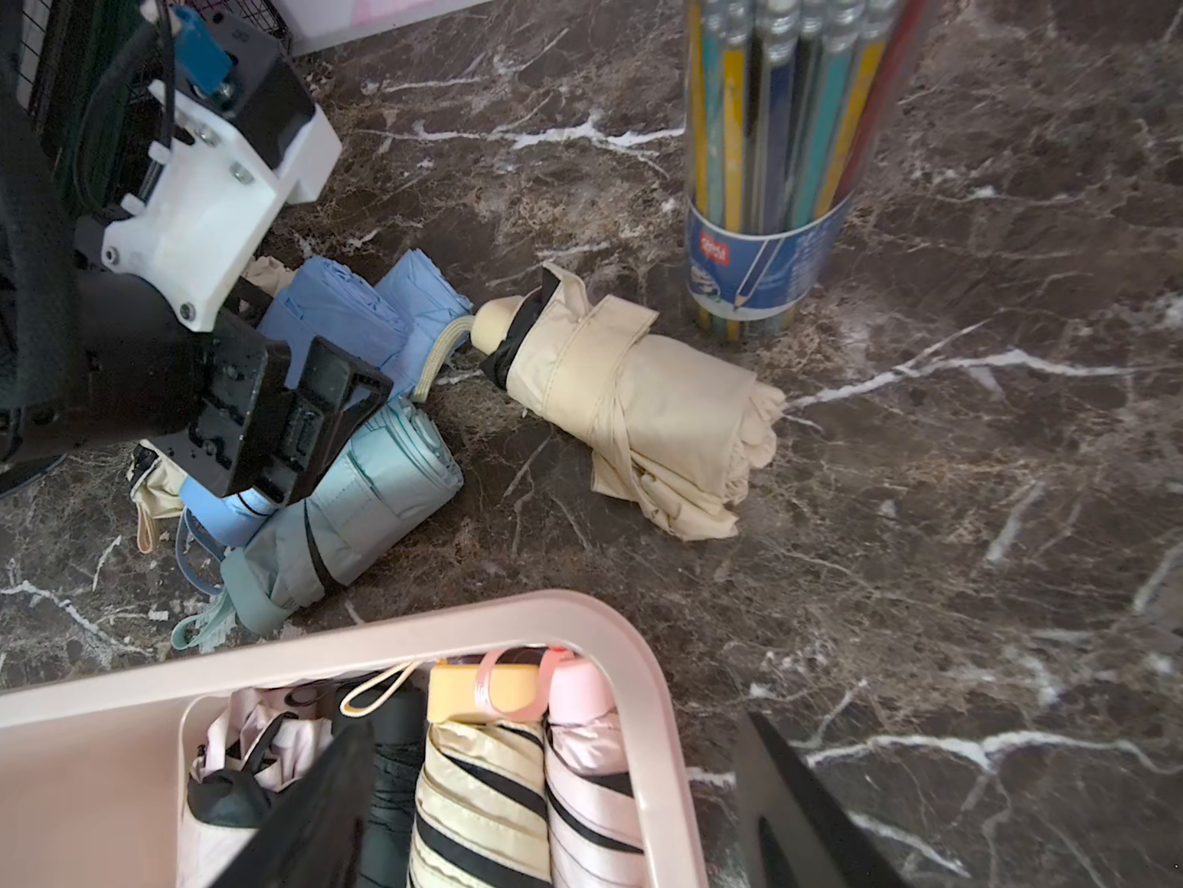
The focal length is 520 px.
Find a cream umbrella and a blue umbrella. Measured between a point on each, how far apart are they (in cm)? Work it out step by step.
Cream umbrella: pixel (641, 398), depth ~ 24.5 cm
Blue umbrella: pixel (346, 306), depth ~ 27.3 cm
Offset in the image plane ~ 15.8 cm
Depth offset = 27.3 - 24.5 = 2.8 cm
Straight-line distance = sqrt(offset in the image plane**2 + depth offset**2) = sqrt(15.8**2 + 2.8**2) = 16.0 cm
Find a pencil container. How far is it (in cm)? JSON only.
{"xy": [774, 159], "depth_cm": 16.5}
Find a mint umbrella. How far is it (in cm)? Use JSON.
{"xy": [352, 502], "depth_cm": 29.4}
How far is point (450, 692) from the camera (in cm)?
23.7
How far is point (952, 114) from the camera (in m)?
0.28
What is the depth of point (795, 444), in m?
0.27
